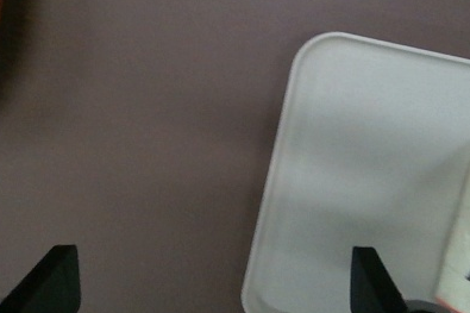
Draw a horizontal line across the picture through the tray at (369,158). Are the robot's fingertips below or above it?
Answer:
Below.
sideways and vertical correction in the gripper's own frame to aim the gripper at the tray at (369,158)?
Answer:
Right by 10.7 cm, then down by 2.6 cm.
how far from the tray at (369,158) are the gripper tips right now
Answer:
Roughly 23.4 cm.
